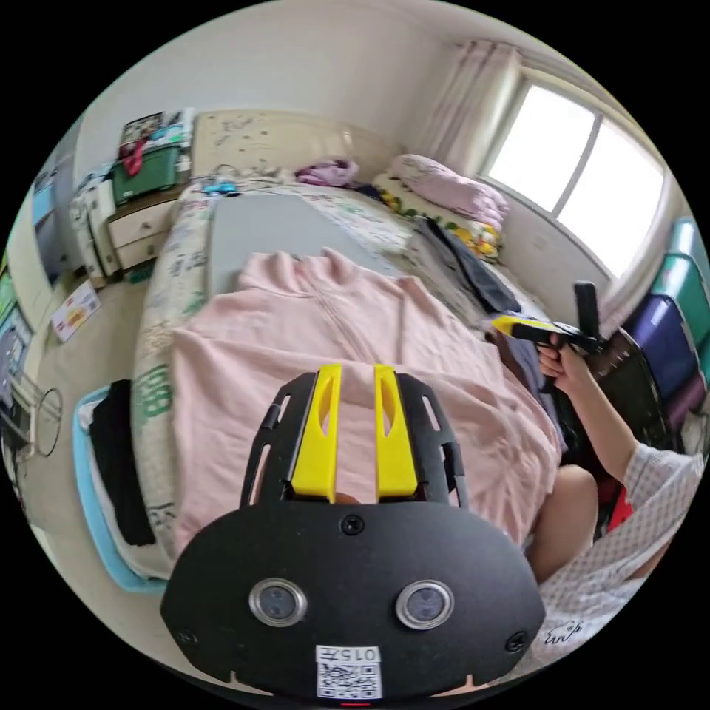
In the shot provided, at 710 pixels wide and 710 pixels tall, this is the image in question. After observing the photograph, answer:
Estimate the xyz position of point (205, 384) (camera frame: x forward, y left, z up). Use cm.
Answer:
(24.2, 21.0, -3.1)

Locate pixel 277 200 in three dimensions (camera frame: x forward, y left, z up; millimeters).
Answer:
(880, 433, 884)

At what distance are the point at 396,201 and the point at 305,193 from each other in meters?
0.692

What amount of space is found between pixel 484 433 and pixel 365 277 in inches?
16.47

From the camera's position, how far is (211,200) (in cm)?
75.8

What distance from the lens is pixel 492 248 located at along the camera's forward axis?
1.211m

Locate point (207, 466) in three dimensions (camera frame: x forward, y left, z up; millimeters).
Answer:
(192, 180, -126)

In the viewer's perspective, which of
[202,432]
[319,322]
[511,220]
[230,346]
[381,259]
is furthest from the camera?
[511,220]

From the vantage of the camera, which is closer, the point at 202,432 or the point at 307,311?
the point at 202,432

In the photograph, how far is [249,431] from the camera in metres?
0.238

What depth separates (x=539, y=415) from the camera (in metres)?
0.390

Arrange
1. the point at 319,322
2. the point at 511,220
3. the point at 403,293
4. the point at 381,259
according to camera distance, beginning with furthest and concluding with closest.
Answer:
the point at 511,220 > the point at 381,259 > the point at 403,293 > the point at 319,322

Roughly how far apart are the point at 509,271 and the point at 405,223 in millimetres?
1059

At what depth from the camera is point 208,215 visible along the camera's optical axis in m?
0.636

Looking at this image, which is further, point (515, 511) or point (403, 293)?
point (403, 293)

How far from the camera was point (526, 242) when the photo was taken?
4.015ft

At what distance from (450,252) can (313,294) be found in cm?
51.2

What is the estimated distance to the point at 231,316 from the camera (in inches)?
12.91

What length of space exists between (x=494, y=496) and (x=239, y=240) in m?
0.877

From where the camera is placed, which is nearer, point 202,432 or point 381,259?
point 202,432

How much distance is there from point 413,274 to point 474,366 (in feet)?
1.313

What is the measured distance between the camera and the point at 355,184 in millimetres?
1585

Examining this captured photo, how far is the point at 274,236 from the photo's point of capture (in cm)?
58.1
